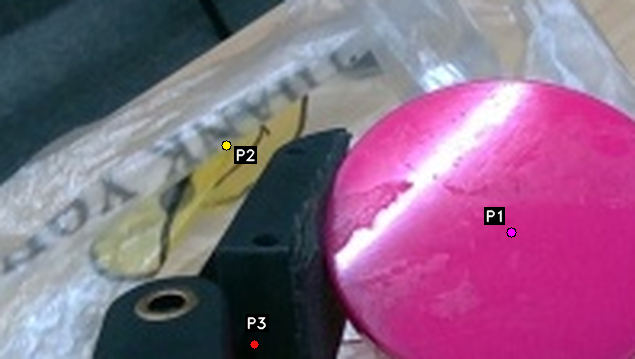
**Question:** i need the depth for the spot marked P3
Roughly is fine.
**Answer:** About 8cm.

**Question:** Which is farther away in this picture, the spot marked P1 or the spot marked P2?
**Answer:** The spot marked P2.

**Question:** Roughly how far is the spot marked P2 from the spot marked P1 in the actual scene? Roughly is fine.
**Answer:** About 24cm.

